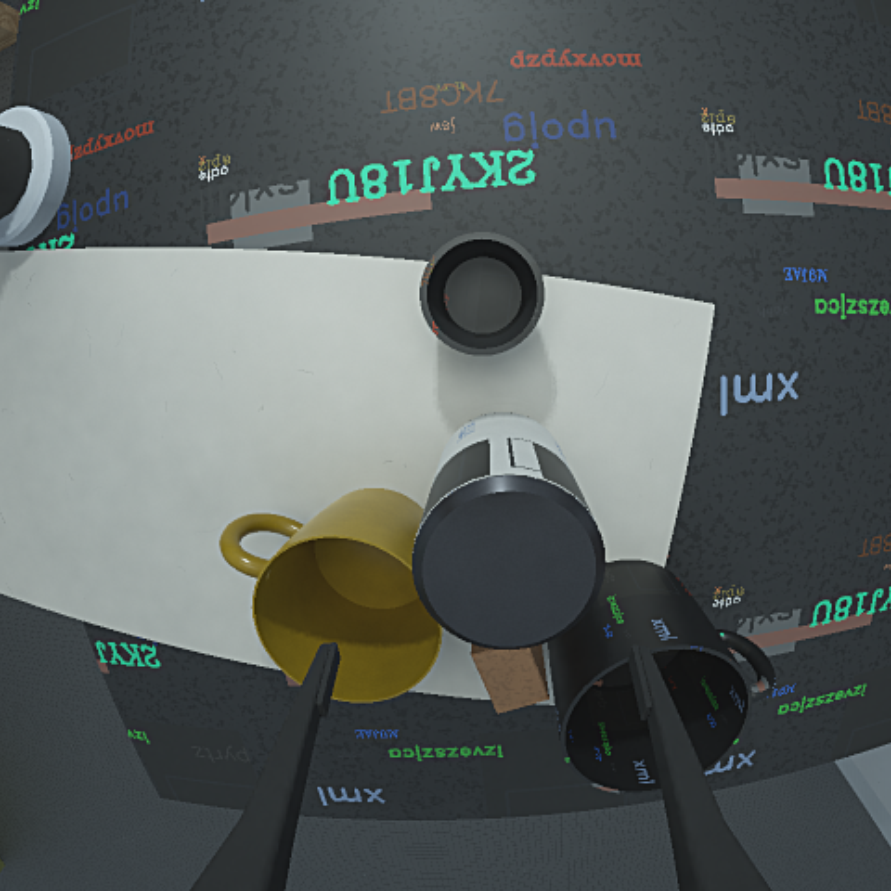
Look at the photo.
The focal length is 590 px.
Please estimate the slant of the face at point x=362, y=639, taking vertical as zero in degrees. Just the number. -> 5
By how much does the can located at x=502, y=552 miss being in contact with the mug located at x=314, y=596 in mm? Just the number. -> 6
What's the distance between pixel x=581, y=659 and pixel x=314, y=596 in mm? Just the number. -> 145
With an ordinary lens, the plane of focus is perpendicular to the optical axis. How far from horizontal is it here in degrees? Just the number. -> 14
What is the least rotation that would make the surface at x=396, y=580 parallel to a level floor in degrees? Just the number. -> 0
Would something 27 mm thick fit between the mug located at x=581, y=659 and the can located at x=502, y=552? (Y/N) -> Y
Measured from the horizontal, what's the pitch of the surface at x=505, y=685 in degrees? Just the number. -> 0
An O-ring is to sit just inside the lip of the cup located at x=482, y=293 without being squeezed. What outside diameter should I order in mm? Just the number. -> 48
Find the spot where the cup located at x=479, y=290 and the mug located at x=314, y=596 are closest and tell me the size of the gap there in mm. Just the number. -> 81
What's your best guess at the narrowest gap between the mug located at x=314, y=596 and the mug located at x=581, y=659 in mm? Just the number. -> 61
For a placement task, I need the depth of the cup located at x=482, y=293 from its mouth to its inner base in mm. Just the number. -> 35
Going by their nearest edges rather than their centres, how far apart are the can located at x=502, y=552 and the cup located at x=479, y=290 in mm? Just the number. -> 32
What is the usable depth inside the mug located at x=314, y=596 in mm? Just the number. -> 78
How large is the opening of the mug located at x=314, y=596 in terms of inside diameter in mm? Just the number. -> 82
